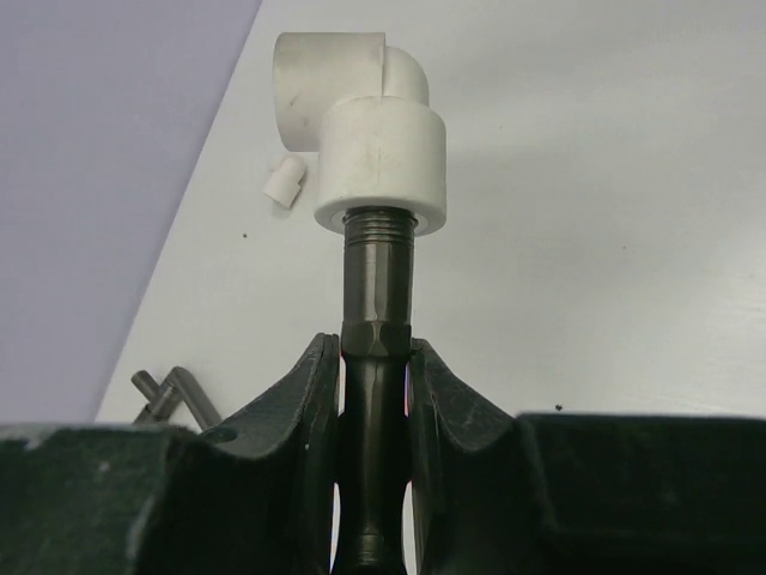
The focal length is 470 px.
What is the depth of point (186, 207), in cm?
67.2
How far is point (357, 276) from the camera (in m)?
0.128
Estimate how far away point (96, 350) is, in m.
0.620
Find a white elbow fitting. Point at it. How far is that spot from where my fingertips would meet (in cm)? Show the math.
Where the fingertips would meet: at (373, 347), depth ≈ 14.9 cm
White elbow fitting: at (350, 92), depth ≈ 12.7 cm
Forward = object depth − fingertip depth = 12.7 − 14.9 = -2.2 cm
Right of the fingertips ≈ -0.6 cm
Down from the fingertips ≈ -7.1 cm
Straight-line distance = √(forward² + right² + down²) = √((-2.2)² + (-0.6)² + (-7.1)²) = 7.5 cm
